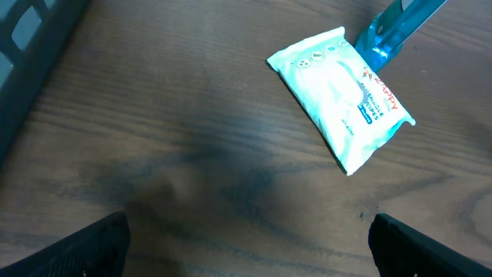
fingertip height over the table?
The tips are 0.089 m up.
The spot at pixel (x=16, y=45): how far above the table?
It's 0.041 m up.
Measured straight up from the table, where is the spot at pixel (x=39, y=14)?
Its height is 0.039 m.
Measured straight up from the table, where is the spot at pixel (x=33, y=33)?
Its height is 0.034 m.
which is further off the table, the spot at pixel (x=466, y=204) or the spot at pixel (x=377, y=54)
It's the spot at pixel (x=377, y=54).
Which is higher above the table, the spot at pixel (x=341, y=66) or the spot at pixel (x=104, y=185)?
It's the spot at pixel (x=341, y=66).
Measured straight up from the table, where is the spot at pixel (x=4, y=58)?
Its height is 0.043 m.
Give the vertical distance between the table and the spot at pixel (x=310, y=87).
Its height is 0.023 m.
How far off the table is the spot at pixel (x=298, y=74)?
Its height is 0.023 m.
